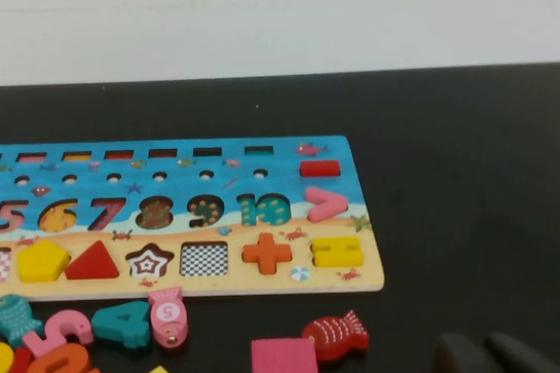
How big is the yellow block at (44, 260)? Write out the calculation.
True size ≈ 3.6 cm
Edge pixels: (17, 262), (69, 259)
Size in pixels = sqrt((69 - 17)^2 + (262 - 259)^2) = 52 px
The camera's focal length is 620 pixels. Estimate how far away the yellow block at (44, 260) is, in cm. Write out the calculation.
Distance = focal length * true size / size in pixels = 620 * 3.6 / 52 = 42.9 cm
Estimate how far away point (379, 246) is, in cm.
45.8
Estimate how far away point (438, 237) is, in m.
0.46
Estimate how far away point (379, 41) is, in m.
0.64
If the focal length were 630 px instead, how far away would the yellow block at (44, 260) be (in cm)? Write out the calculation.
Distance = focal length * true size / size in pixels = 630 * 3.6 / 52 = 43.6 cm
